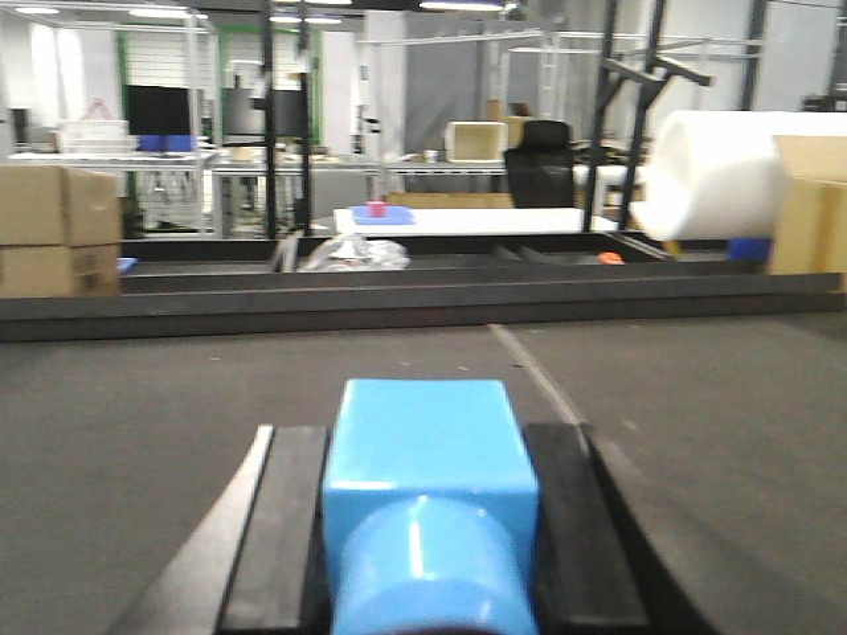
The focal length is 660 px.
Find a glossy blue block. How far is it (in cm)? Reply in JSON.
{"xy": [430, 486], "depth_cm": 8.7}
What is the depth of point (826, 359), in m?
1.071
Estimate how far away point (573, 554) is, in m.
0.085
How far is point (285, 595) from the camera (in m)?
0.078
